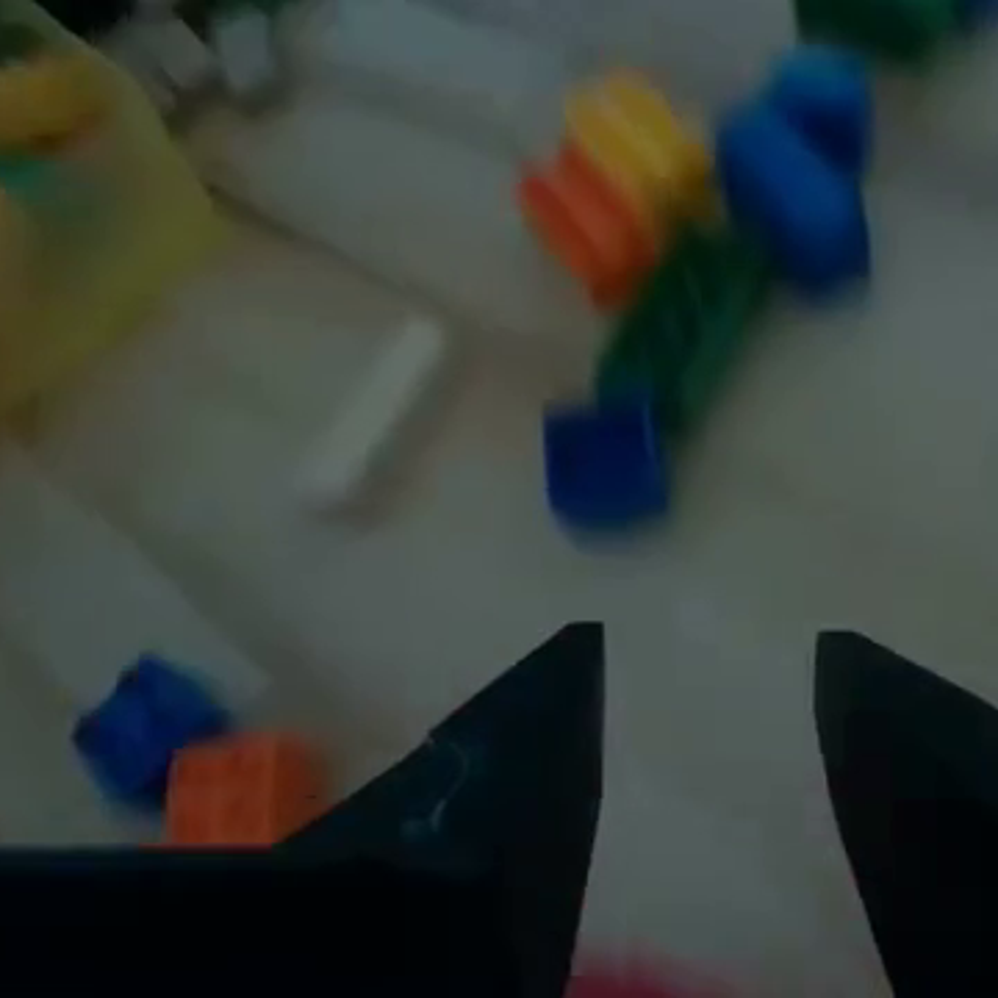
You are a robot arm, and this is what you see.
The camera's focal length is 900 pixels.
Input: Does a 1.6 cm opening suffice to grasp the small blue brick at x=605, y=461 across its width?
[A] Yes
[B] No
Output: [B]
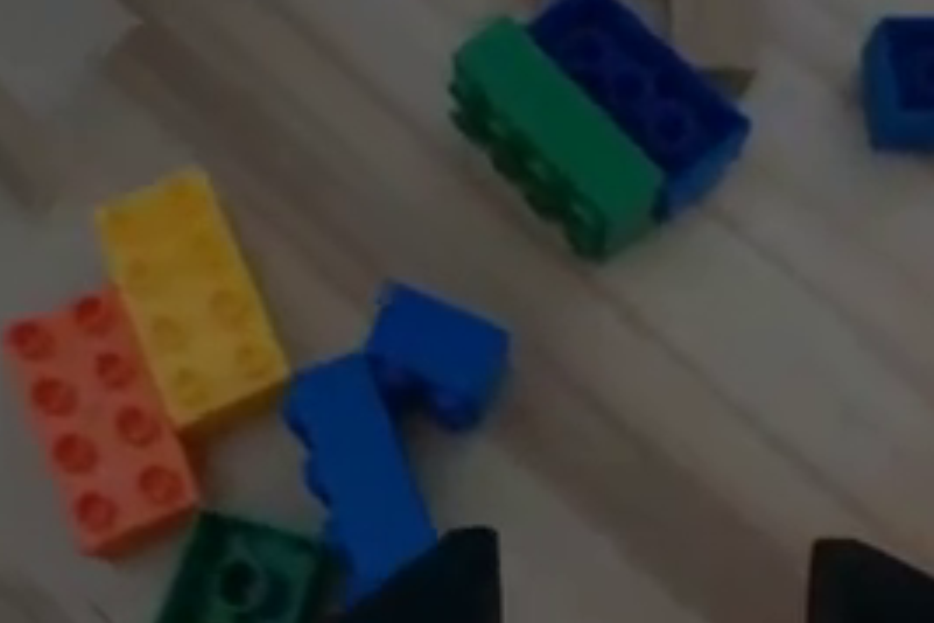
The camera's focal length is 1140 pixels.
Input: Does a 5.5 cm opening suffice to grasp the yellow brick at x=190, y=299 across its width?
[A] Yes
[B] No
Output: [A]
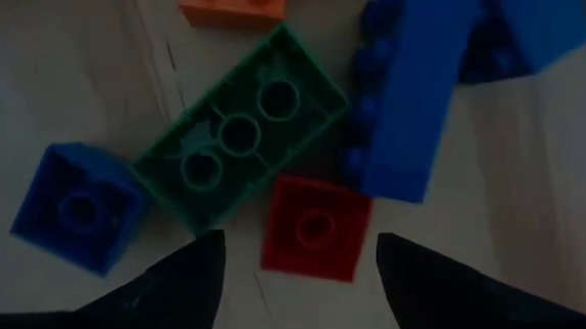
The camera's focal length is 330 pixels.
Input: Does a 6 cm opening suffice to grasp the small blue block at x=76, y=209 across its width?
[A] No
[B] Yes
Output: [B]
